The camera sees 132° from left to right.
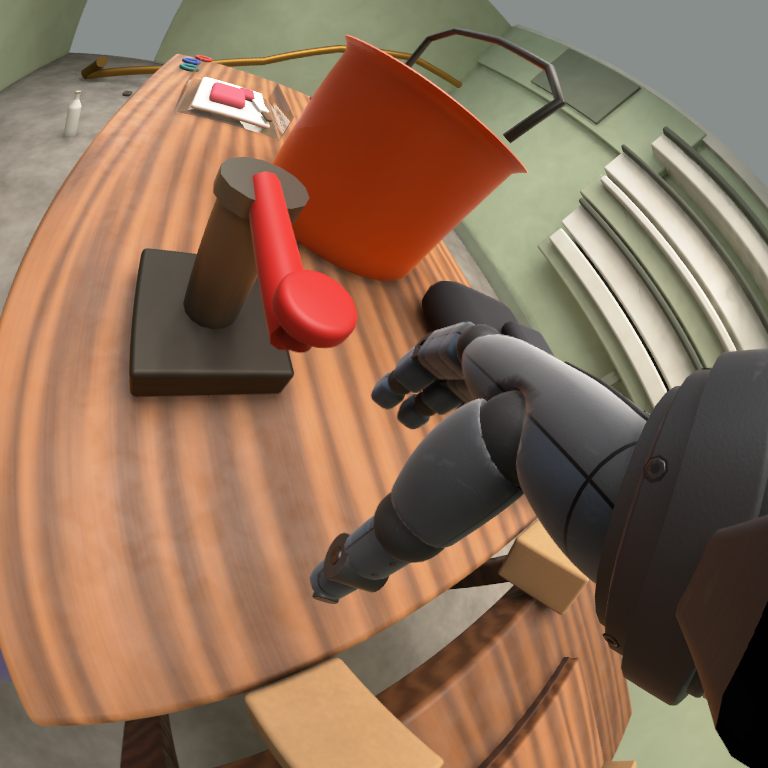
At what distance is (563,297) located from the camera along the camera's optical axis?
114.35 inches

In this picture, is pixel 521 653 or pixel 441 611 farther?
pixel 441 611

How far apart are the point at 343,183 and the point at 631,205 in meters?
2.86

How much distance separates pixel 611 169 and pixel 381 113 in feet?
10.10

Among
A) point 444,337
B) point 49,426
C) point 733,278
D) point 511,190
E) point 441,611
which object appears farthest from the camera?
point 511,190

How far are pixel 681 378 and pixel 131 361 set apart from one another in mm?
2992

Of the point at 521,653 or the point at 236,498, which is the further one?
the point at 521,653

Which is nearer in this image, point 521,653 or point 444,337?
point 444,337

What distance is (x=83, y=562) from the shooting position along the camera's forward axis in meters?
0.14

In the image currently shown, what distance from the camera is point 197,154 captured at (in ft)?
1.41

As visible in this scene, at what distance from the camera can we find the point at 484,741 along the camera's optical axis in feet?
0.71

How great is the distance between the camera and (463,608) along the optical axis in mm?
1142

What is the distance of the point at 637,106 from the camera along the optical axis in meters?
1.83

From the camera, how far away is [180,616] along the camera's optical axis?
167mm

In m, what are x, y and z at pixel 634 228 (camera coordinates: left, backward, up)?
(-2.092, -2.007, 1.298)

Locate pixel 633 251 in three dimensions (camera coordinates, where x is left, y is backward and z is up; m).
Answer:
(-2.059, -2.050, 1.094)

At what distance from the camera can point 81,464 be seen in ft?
0.56

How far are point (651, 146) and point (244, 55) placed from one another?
4.57 m

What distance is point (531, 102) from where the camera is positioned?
9.219 ft

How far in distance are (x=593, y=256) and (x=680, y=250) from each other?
811mm

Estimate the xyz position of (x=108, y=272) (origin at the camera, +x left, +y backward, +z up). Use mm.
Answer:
(289, -250, 117)

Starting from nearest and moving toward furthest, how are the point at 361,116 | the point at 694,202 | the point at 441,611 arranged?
the point at 361,116 → the point at 441,611 → the point at 694,202

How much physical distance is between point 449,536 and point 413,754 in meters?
0.23
